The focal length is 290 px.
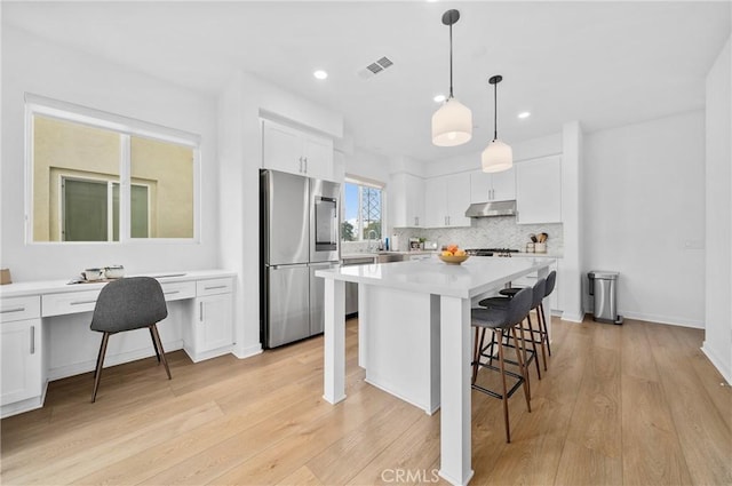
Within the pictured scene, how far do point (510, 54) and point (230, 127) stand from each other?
110 inches

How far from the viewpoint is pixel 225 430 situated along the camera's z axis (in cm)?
174

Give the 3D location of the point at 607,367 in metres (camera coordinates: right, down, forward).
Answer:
(2.16, 1.11, 2.55)

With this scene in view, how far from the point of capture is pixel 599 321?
394 centimetres

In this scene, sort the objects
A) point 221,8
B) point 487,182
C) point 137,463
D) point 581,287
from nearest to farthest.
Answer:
1. point 137,463
2. point 221,8
3. point 581,287
4. point 487,182

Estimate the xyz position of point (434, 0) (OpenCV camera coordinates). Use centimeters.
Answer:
(46, -165, 195)

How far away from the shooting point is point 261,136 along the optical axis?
10.1 ft

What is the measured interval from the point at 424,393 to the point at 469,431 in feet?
1.88

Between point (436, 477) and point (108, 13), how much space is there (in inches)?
145

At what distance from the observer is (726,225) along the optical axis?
2381 mm

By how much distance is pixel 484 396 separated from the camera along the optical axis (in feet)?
6.93

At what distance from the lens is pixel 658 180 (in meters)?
3.91

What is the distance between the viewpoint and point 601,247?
4.32m

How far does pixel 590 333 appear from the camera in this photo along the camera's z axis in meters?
3.49

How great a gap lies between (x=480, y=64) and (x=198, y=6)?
7.75ft

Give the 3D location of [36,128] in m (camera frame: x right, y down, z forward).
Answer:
(-2.81, -0.97, 2.44)

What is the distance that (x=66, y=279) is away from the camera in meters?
2.44

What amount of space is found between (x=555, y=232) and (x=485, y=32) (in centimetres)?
361

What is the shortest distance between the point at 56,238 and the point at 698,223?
7.07 metres

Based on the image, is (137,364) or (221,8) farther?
(137,364)

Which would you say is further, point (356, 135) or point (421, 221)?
point (421, 221)

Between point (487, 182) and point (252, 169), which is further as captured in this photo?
point (487, 182)

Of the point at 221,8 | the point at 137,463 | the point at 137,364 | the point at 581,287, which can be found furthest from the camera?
the point at 581,287
